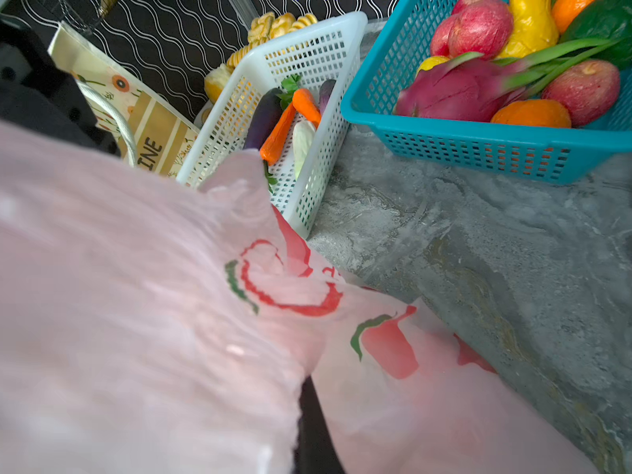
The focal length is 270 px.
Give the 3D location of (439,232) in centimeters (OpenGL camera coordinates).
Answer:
(14.0, 0.6, -31.8)

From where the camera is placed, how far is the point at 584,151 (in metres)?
0.22

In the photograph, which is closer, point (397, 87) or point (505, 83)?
point (505, 83)

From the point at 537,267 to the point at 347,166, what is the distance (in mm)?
253

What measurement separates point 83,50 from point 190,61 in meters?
0.32

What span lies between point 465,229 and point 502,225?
32 millimetres

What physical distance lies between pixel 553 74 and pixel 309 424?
1.206 feet

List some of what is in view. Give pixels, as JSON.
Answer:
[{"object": "film", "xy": [111, 328]}]

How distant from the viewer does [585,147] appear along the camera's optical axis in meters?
0.20

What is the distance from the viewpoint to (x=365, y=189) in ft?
1.26

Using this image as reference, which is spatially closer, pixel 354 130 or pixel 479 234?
pixel 479 234

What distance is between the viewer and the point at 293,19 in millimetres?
611

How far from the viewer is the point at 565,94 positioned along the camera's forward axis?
27.3cm

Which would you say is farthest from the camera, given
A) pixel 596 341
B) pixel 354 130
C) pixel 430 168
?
pixel 354 130

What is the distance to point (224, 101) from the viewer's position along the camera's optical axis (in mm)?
473

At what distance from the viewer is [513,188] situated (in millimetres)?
304

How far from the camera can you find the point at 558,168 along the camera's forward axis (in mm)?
254

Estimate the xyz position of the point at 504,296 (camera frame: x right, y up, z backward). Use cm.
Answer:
(17.7, -5.3, -27.0)
